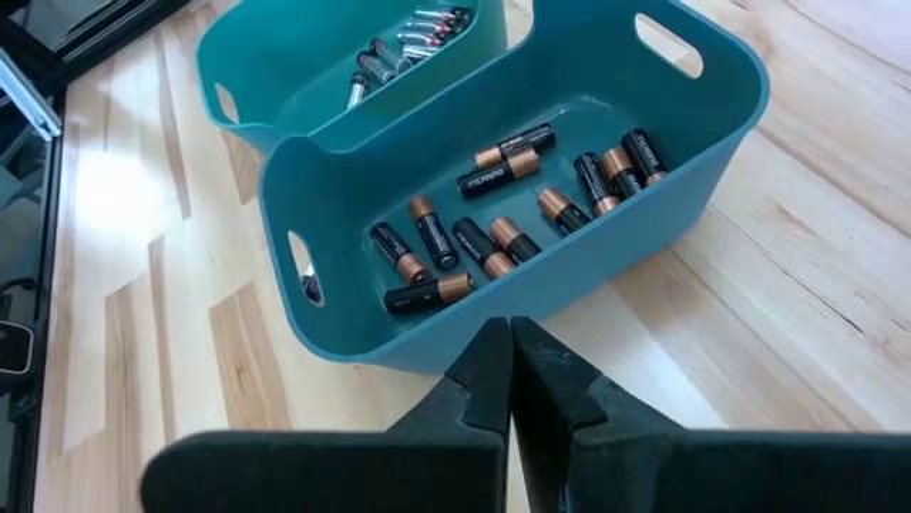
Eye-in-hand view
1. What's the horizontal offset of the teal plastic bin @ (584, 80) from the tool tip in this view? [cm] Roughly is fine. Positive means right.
6
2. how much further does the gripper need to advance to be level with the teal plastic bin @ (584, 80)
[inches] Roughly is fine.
8
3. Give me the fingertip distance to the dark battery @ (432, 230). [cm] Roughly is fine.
16
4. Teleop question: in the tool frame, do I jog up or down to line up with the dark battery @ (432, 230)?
down
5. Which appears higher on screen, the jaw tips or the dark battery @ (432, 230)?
the dark battery @ (432, 230)
